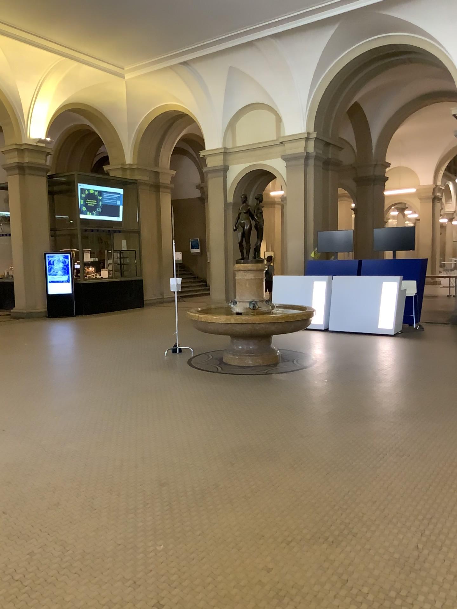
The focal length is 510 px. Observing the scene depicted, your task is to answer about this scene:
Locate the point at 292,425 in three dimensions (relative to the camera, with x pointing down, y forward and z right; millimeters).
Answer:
(1188, 4691, 605)

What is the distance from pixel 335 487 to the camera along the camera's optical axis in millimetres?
3447

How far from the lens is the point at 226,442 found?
432 centimetres

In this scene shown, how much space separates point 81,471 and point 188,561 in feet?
4.73

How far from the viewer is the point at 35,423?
479 centimetres

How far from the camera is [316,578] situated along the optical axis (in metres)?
2.50

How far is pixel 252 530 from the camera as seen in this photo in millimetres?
2930

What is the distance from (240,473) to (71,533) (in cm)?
126

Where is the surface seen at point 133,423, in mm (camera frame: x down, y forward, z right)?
(1198, 4820, -898)

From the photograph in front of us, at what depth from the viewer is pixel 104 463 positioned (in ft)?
12.8

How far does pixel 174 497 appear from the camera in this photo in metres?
3.36

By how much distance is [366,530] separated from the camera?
2.91 metres

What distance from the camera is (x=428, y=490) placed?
3.38m

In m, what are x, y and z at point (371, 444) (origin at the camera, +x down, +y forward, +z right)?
(1.22, 4.19, 1.19)
